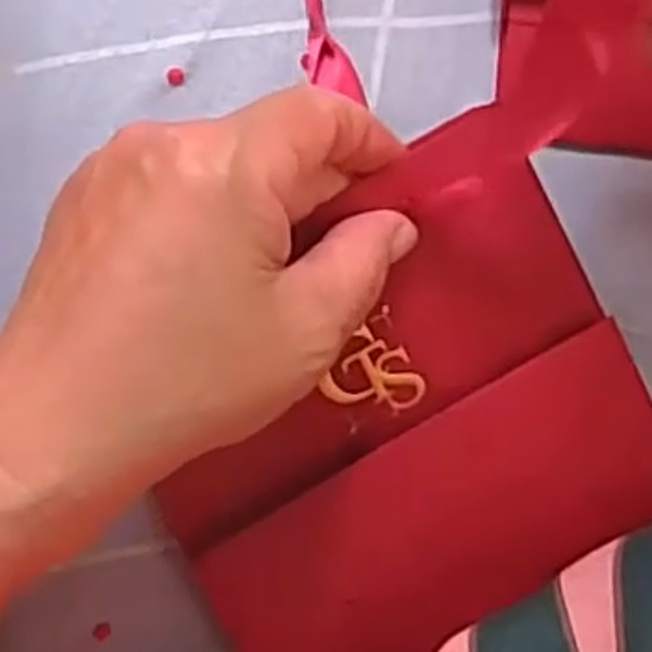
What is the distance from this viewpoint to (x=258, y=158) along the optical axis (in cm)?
23.7

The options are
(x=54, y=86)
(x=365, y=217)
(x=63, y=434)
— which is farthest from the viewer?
(x=54, y=86)

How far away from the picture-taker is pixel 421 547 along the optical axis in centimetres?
29.4

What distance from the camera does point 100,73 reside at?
12.45 inches

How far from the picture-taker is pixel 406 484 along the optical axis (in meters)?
0.298

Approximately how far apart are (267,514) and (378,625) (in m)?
0.042

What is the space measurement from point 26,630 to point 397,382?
12.4 cm

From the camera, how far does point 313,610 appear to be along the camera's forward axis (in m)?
0.297

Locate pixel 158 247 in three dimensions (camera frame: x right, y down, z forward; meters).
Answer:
(-0.036, -0.017, 0.228)

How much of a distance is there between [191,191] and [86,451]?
5.9 centimetres

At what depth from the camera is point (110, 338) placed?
0.747ft

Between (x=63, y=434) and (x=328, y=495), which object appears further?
(x=328, y=495)

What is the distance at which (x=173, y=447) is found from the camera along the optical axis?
0.749 feet

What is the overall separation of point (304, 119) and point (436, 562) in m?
0.124

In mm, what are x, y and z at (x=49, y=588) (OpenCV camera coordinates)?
(-78, 73, 303)

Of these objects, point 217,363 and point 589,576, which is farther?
point 589,576

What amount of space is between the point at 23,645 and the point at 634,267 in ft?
0.697

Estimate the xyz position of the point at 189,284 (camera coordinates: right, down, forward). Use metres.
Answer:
(-0.029, -0.009, 0.227)

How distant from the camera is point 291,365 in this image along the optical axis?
0.797 ft

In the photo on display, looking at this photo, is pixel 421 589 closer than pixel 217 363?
No

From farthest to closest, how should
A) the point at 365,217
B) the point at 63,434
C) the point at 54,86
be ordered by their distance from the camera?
the point at 54,86, the point at 365,217, the point at 63,434

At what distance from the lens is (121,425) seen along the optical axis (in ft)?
0.739
